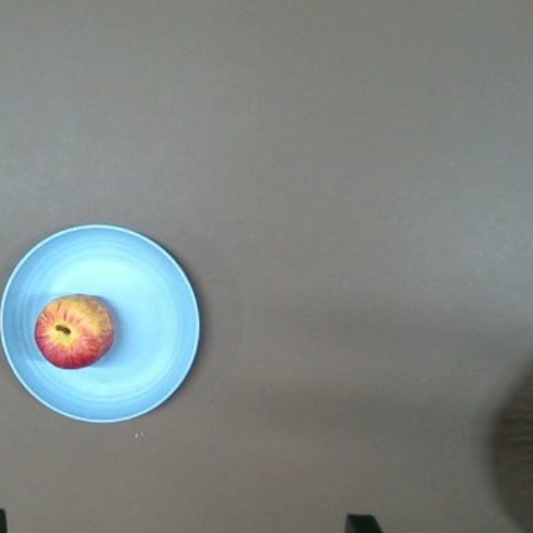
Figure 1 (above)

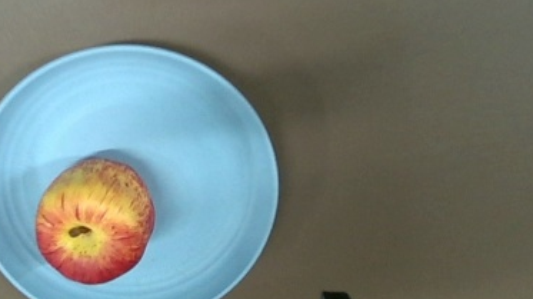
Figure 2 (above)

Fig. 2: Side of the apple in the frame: left.
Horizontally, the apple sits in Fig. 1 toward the left.
